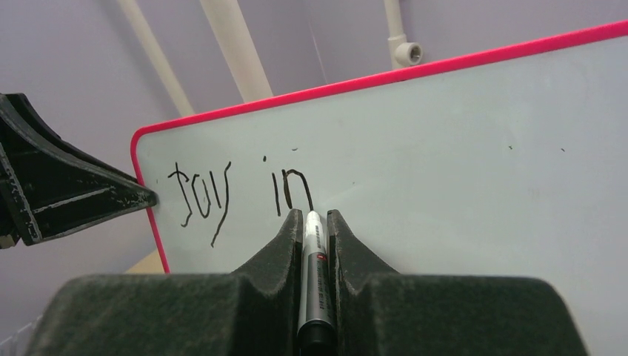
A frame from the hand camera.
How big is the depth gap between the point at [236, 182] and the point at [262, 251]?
12.4 centimeters.

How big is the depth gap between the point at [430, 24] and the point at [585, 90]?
41.5 centimeters.

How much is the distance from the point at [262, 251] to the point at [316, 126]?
10.6 centimeters.

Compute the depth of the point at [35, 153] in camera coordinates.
21.6 centimeters.

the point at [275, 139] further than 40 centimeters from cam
No.

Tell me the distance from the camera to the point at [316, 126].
20.0 centimeters.

